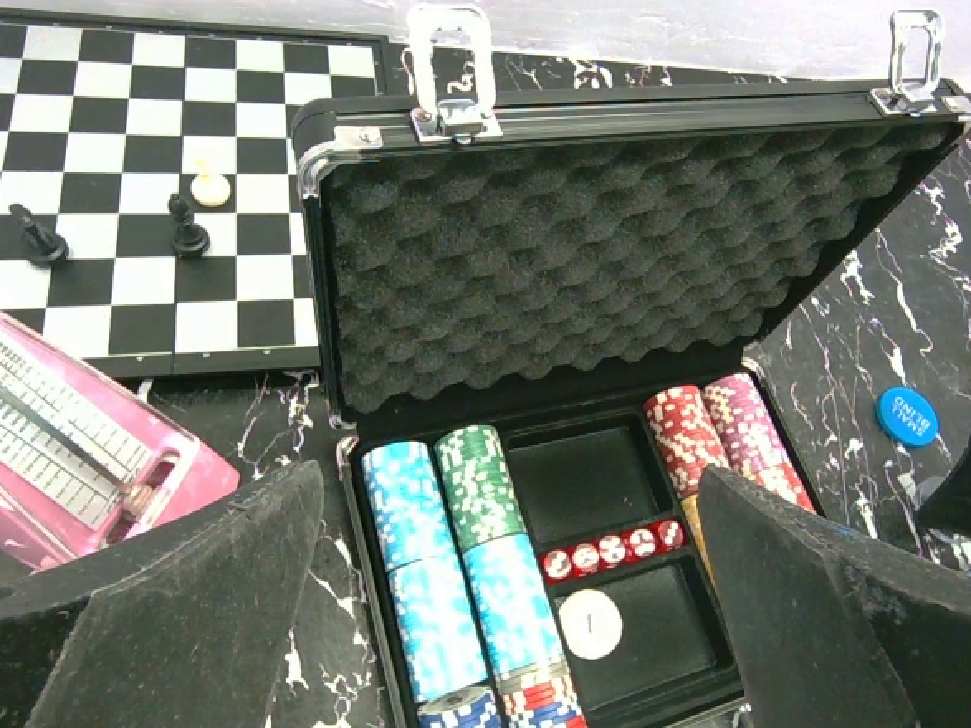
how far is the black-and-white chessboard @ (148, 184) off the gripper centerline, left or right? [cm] Left 25.1 cm
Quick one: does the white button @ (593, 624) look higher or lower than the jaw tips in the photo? Lower
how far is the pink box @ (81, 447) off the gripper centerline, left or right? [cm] Left 17.9 cm
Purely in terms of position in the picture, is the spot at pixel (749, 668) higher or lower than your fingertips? Lower
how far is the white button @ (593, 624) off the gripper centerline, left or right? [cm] Right 4.7 cm
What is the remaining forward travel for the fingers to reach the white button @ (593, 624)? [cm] 6.4 cm
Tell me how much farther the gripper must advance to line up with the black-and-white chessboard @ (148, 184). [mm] 312 mm
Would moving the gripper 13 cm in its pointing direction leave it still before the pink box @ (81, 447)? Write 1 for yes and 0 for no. 0
